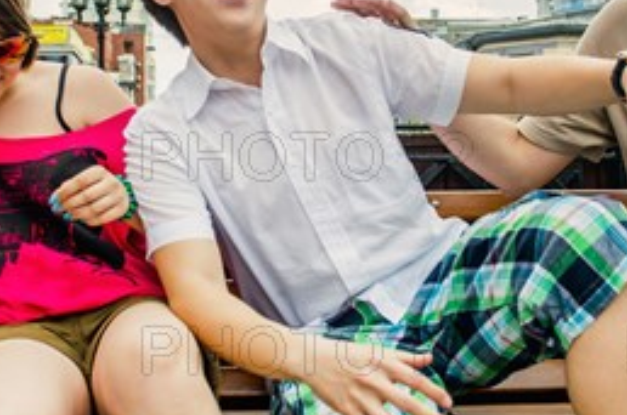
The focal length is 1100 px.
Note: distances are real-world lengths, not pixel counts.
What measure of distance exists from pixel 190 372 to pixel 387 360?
0.41 meters

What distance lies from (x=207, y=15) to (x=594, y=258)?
1008 millimetres

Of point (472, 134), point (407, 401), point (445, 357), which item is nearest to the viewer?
point (407, 401)

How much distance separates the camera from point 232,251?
2.56 meters

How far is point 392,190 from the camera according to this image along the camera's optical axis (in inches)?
98.7

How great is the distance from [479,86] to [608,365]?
771 mm

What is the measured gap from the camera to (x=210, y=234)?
2333 mm

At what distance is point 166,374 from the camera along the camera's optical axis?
211 centimetres

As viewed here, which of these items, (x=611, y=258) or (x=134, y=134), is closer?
(x=611, y=258)

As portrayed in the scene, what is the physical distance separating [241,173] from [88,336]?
48 centimetres

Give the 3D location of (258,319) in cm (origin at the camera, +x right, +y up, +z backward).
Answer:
(-11, -22, -217)

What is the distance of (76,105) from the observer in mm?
2764

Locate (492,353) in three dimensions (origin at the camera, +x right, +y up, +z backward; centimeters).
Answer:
(37, -30, -225)

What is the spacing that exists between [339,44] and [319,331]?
674mm

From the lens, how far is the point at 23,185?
103 inches

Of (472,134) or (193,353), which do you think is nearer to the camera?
(193,353)

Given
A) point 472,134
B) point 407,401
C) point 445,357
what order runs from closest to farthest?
1. point 407,401
2. point 445,357
3. point 472,134

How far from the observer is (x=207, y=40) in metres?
2.52

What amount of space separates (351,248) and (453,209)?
78 cm

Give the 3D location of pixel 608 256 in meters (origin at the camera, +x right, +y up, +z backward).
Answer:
(0.57, -0.09, -2.10)

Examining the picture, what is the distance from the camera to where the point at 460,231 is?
2618 mm

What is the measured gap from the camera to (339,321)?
2453mm
